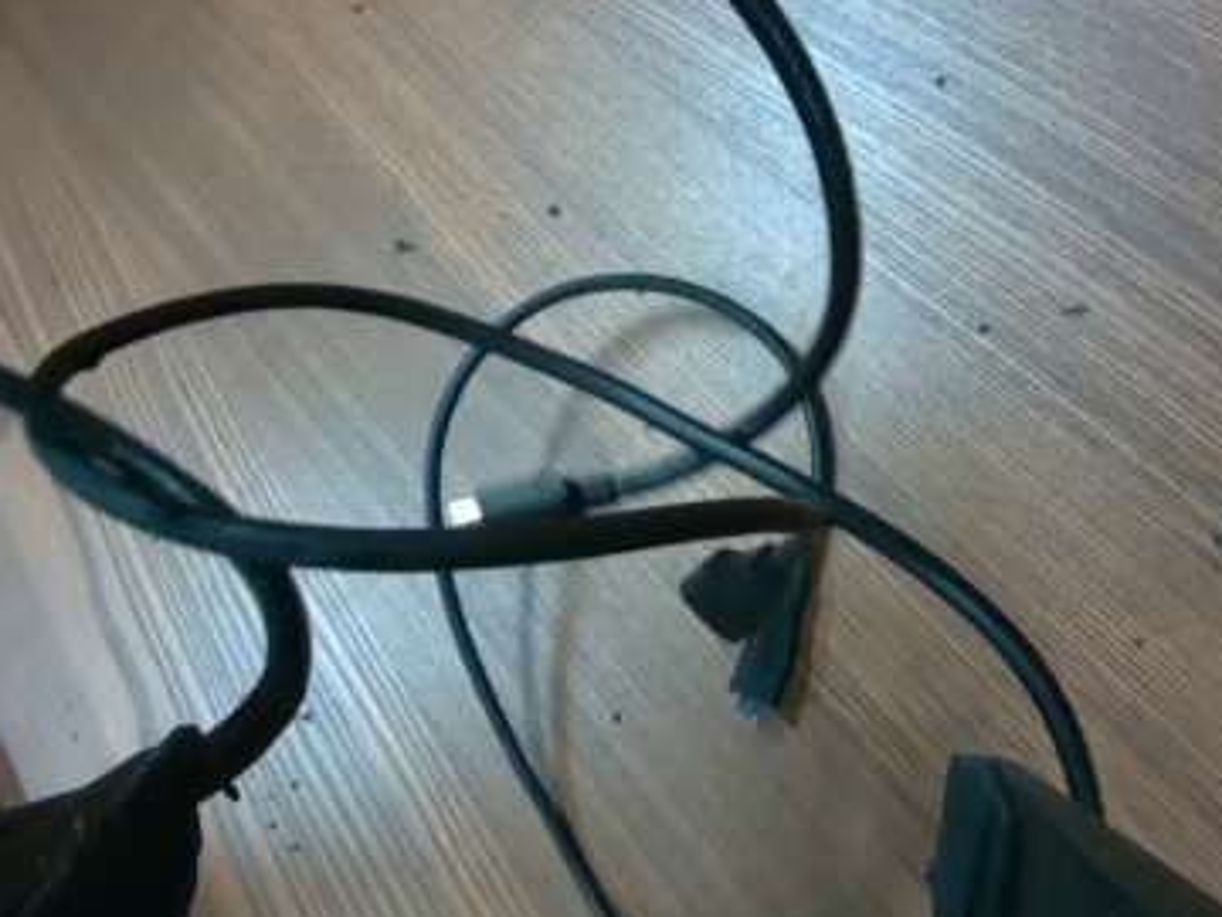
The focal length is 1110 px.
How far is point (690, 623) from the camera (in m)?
0.351
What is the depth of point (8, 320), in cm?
59.0
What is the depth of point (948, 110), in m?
0.333
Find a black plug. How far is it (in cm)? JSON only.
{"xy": [748, 589], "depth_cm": 33.8}
